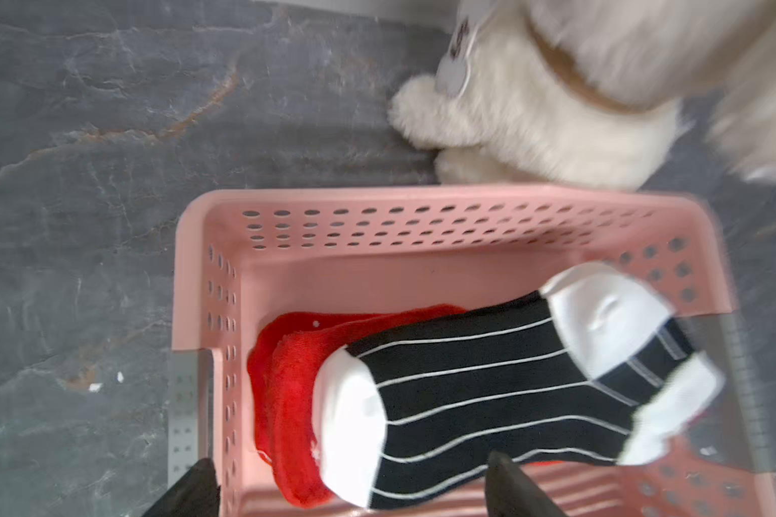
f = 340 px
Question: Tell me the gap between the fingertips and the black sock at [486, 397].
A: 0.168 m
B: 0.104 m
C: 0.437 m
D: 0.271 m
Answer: B

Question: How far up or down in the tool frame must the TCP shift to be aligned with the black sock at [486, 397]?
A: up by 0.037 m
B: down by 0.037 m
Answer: B

